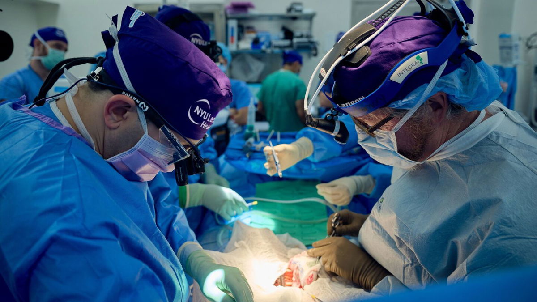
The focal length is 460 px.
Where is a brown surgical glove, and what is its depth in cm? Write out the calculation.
Location: (348, 261)
Endpoints: (313, 243), (381, 278)
Apparent size = √((381 − 313)² + (278 − 243)²) = 76 px
Actual size ≈ 15.8 cm
Depth = focal length × actual size / apparent size = 460 × 15.8 / 76 = 95.6 cm
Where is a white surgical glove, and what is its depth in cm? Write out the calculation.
Location: (215, 199)
Endpoints: (186, 191), (247, 208)
Apparent size = √((247 − 186)² + (208 − 191)²) = 63 px
Actual size ≈ 16.9 cm
Depth = focal length × actual size / apparent size = 460 × 16.9 / 63 = 123.4 cm
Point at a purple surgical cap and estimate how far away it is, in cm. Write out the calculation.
Location: (166, 73)
Endpoints: (112, 19), (215, 116)
Apparent size = √((215 − 112)² + (116 − 19)²) = 141 px
Actual size ≈ 22.5 cm
Depth = focal length × actual size / apparent size = 460 × 22.5 / 141 = 73.4 cm
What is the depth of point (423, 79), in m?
0.763
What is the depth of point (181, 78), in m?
0.735
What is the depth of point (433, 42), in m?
0.762
